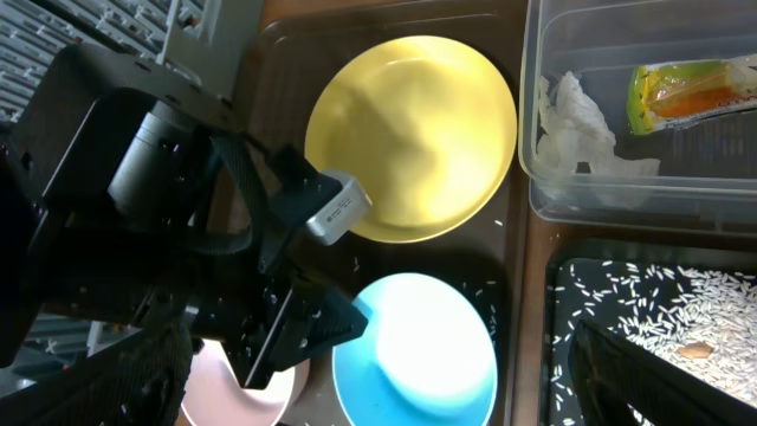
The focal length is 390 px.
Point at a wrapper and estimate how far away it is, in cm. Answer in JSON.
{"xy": [693, 96], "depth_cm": 25.7}
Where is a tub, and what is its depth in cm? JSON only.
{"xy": [662, 225], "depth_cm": 26.0}
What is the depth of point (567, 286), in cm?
27.6
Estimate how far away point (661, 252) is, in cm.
25.9
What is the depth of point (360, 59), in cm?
35.9
